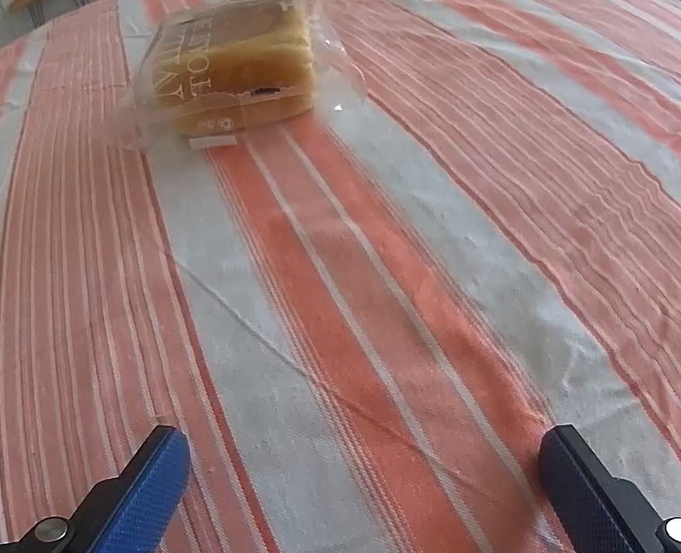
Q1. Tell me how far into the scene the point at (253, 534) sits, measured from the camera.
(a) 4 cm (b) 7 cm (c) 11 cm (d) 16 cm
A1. (c)

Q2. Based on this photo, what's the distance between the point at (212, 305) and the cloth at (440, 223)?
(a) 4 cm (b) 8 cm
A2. (b)

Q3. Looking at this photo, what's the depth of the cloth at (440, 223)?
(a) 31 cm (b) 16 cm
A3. (b)

